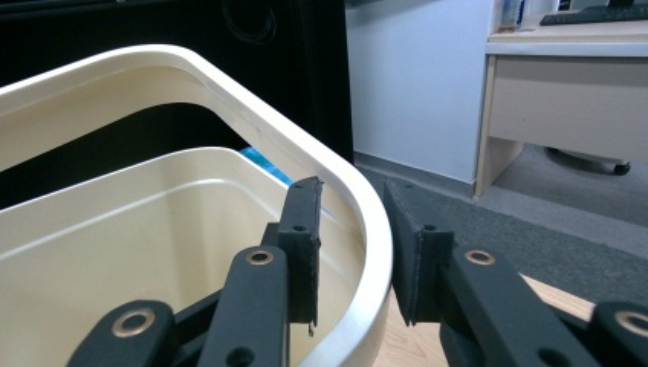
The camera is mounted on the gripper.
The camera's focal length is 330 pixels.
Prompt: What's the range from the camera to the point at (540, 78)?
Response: 3.9 feet

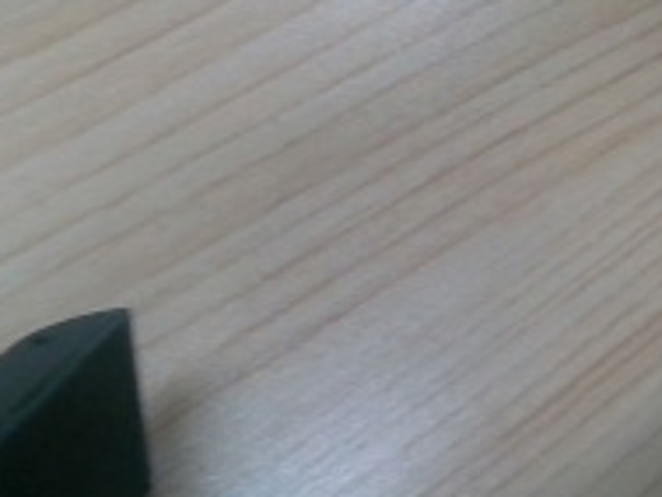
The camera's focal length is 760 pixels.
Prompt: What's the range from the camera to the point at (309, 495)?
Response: 0.3 feet

